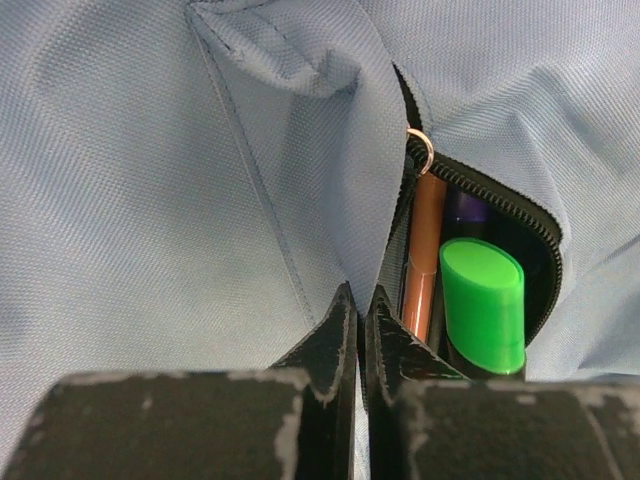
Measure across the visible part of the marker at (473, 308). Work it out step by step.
Physical size ≈ 2.0 cm
Edges: (445, 309), (523, 308)
Size in pixels = √((523 - 445)² + (309 - 308)²) = 78 px
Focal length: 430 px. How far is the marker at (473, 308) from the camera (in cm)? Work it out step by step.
Depth = focal length × physical size / size in pixels = 430 × 2.0 / 78 = 11.0 cm
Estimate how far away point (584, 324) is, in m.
0.23
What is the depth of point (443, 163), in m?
0.11
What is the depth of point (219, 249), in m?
0.14
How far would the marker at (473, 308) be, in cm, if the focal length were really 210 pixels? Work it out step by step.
Depth = focal length × physical size / size in pixels = 210 × 2.0 / 78 = 5.4 cm
